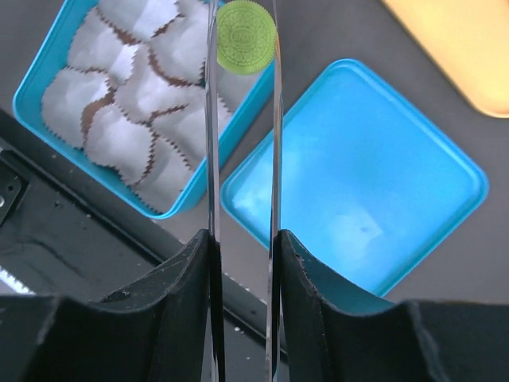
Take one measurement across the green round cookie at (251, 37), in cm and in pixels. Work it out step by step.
Actual span: about 2.6 cm
Endpoints: (218, 37), (275, 37)
Span in pixels = 275 - 218 = 57 px
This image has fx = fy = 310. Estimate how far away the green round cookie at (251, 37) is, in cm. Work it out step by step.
Depth = focal length * actual span / span in pixels = 310 * 2.6 / 57 = 14.1 cm
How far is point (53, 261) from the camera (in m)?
0.35
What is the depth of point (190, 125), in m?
0.29
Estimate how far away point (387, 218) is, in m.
0.30
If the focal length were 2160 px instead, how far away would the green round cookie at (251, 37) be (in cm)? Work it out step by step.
Depth = focal length * actual span / span in pixels = 2160 * 2.6 / 57 = 98.5 cm
